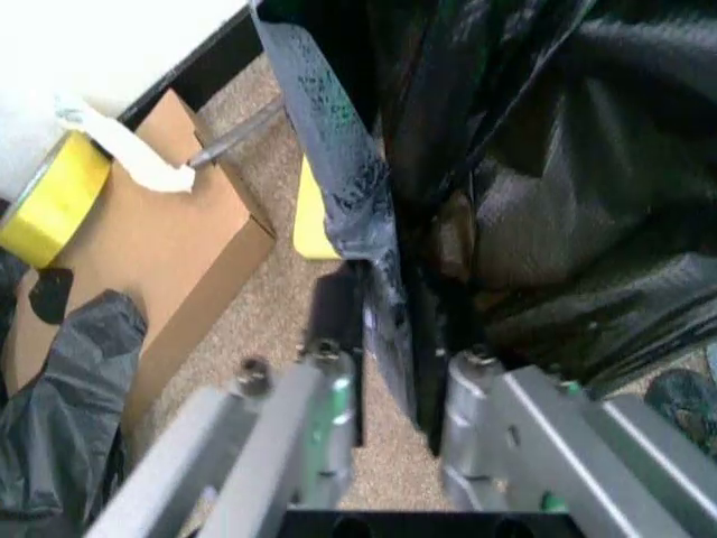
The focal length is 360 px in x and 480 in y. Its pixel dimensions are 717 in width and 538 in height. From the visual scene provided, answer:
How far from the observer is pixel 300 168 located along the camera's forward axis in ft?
1.296

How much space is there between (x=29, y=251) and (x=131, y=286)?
0.110 metres

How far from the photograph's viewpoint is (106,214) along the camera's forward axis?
1.269ft

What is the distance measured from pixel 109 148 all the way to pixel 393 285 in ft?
1.183

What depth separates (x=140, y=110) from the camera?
1.403 ft

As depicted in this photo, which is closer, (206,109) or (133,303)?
(133,303)

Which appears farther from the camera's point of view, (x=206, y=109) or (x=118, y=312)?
(x=206, y=109)

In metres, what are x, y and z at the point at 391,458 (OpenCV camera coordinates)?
(0.031, 0.121, 0.311)

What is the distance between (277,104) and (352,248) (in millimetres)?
303

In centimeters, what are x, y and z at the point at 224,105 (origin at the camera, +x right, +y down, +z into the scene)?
(-16.4, -15.5, 44.8)

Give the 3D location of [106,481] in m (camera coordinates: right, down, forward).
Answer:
(-0.225, 0.142, 0.324)

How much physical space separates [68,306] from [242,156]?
0.216 meters

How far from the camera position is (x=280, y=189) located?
1.298 ft

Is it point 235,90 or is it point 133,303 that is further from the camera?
point 235,90

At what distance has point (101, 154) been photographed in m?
0.396

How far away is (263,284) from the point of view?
1.243 ft

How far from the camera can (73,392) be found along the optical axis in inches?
12.52

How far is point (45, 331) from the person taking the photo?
378 mm

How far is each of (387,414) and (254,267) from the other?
0.176m

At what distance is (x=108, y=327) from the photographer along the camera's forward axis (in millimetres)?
332

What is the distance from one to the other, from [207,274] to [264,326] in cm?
6.8
